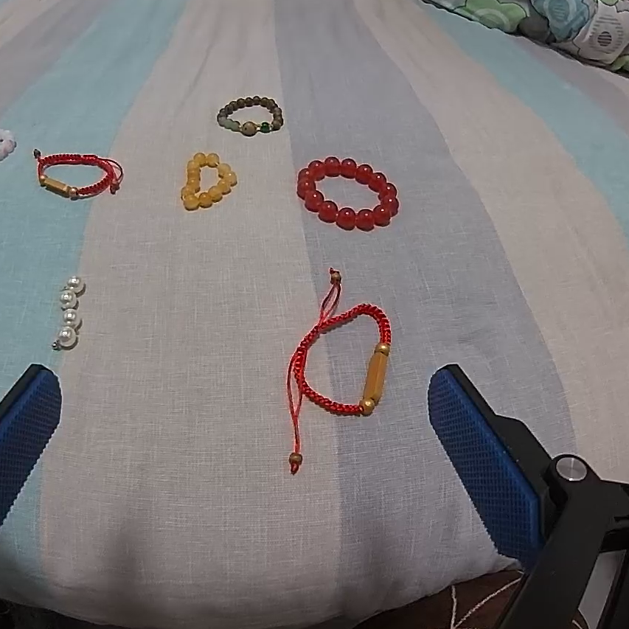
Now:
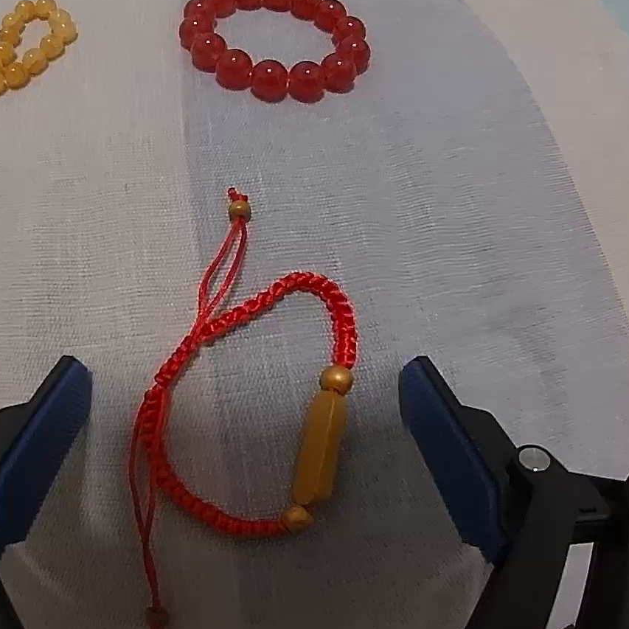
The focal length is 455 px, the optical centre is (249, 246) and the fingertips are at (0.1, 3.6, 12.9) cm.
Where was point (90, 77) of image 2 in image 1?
[249, 205]
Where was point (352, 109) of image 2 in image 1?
[388, 234]
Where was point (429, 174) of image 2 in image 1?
[428, 265]
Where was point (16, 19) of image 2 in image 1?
[196, 164]
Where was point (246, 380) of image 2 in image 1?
[341, 348]
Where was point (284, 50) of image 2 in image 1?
[352, 201]
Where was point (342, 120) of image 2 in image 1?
[383, 239]
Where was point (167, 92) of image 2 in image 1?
[293, 219]
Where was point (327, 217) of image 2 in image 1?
[376, 283]
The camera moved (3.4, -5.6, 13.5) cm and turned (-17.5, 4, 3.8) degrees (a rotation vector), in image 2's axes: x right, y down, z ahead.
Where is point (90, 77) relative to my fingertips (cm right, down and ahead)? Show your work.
In image 1: (249, 205)
Lens distortion: too large to triangulate
Estimated depth ≈ 15.7 cm
Right of the camera ≈ -6.1 cm
Down from the camera ≈ -6.4 cm
From the fingertips = (right, down, depth) − fingertips = (-6.1, -6.4, 15.7) − (0.1, 3.6, 12.9) = (-6.2, -10.0, 2.8) cm
Would closing now pinch that exact spot? no
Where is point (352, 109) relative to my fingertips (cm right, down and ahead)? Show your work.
In image 1: (388, 234)
Lens distortion: too large to triangulate
Estimated depth ≈ 15.4 cm
Right of the camera ≈ 3.6 cm
Down from the camera ≈ -4.9 cm
From the fingertips = (right, down, depth) − fingertips = (3.6, -4.9, 15.4) − (0.1, 3.6, 12.9) = (3.5, -8.5, 2.5) cm
Would closing now pinch that exact spot? no
